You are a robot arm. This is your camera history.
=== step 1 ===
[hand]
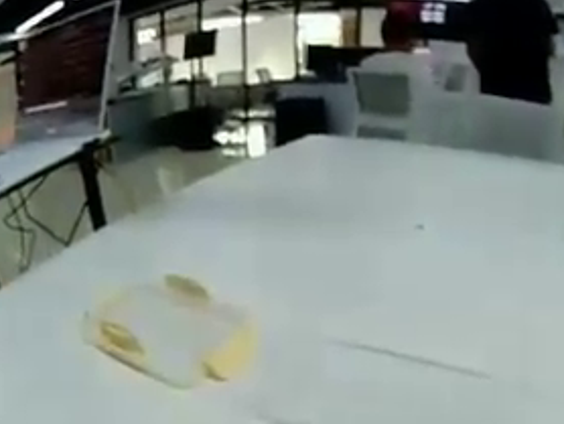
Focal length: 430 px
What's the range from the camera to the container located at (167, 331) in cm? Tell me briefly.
I'd say 40 cm.
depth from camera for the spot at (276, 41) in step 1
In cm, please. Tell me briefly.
The spot at (276, 41) in step 1 sits about 610 cm away.
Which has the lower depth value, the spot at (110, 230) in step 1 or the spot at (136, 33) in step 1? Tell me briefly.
Should be the spot at (110, 230) in step 1.
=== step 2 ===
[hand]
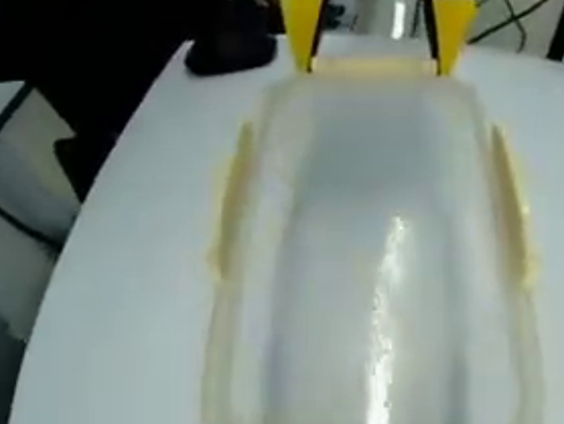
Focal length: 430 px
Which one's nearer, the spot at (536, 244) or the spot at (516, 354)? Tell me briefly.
That would be the spot at (516, 354).
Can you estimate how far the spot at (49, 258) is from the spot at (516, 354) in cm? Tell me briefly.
They're about 35 cm apart.
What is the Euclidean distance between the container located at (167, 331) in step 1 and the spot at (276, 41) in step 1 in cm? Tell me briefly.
Roughly 629 cm.
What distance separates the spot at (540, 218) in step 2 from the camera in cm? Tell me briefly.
Roughly 28 cm.
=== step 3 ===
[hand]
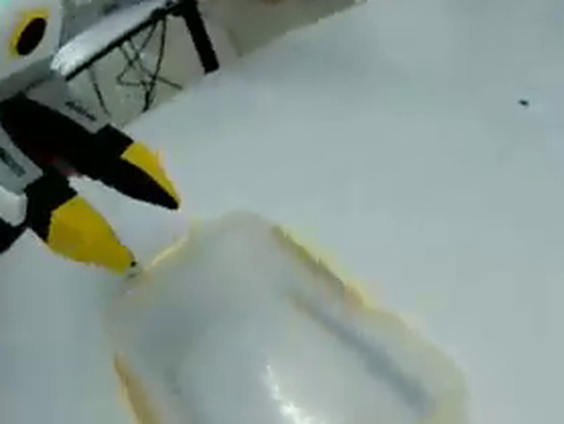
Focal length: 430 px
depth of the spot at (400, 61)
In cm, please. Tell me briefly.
The depth is 52 cm.
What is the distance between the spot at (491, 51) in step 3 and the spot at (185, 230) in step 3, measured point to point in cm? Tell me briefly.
The distance is about 43 cm.
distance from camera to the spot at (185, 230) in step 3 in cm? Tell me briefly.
Depth: 38 cm.
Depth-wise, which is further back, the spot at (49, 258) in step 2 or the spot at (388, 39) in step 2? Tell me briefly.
Probably the spot at (388, 39) in step 2.
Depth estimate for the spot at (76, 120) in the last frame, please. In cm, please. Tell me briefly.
The spot at (76, 120) in the last frame sits about 24 cm away.
